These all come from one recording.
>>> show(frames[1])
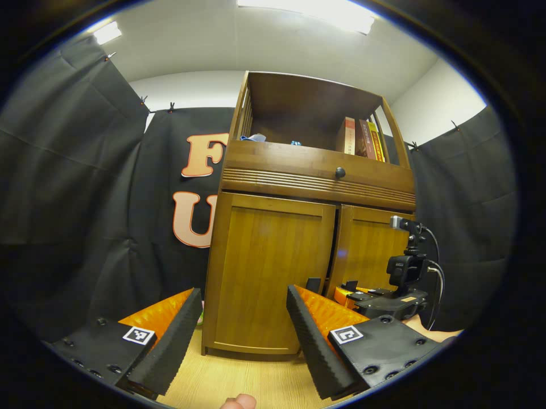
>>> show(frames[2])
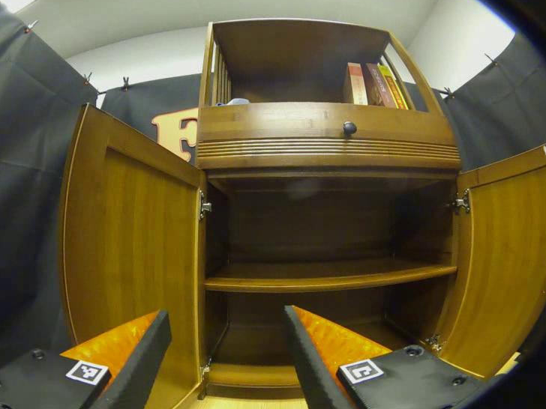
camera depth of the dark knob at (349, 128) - 40.7 cm
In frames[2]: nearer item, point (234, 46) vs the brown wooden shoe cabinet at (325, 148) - the brown wooden shoe cabinet at (325, 148)
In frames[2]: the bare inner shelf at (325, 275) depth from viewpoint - 47.1 cm
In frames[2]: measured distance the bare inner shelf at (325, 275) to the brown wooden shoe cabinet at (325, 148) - 28.4 cm
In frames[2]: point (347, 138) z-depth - 42.1 cm
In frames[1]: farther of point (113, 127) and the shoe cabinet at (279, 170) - point (113, 127)
